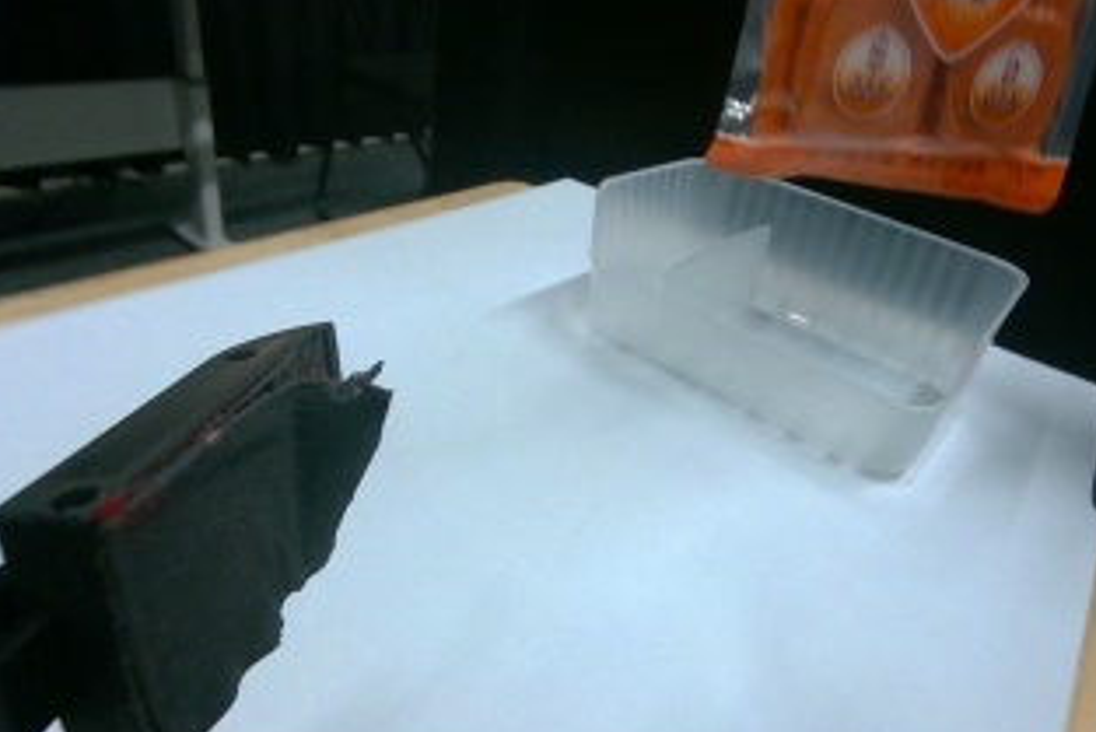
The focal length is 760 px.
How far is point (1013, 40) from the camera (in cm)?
32.1
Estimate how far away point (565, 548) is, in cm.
32.1
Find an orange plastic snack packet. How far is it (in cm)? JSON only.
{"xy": [926, 19], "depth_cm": 31.9}
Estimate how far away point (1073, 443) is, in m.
0.46
